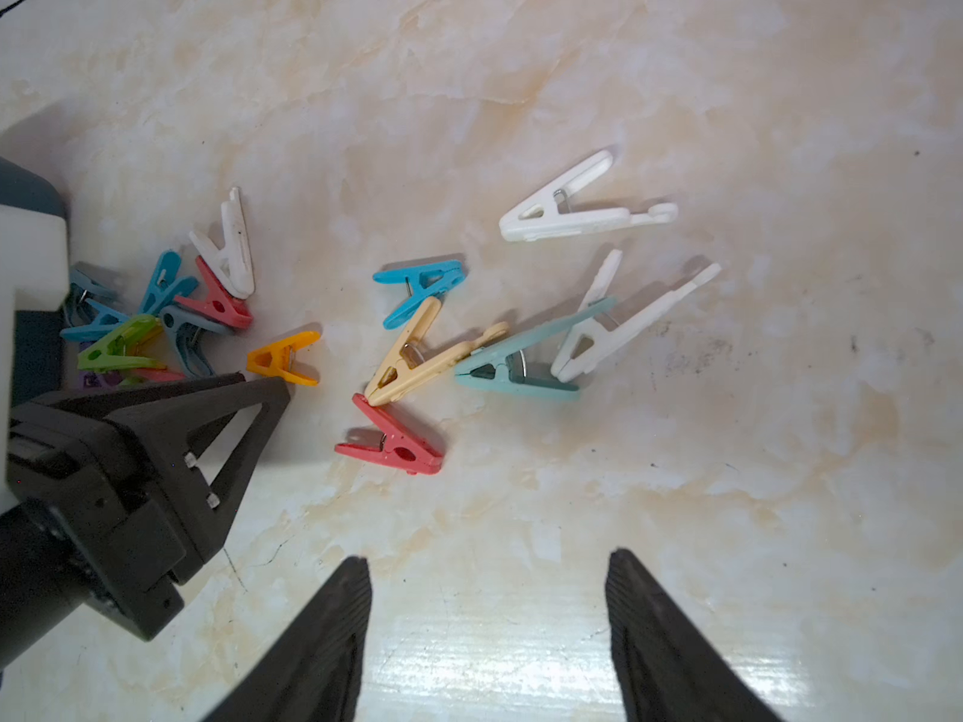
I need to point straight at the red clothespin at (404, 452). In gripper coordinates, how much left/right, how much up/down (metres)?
left: 0.046 metres, down: 0.045 metres
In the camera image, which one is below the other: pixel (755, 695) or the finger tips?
pixel (755, 695)
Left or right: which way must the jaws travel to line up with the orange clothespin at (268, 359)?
left
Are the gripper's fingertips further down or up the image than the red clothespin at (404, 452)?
down
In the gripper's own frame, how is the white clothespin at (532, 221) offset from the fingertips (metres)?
right: 0.018 metres, up: 0.053 metres, forward: 0.143 metres
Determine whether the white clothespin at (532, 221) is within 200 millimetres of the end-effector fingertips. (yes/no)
yes
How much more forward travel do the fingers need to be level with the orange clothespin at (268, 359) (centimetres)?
15.1 centimetres
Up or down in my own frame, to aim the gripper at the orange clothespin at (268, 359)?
down
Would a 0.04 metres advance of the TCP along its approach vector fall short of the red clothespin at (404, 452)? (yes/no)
yes
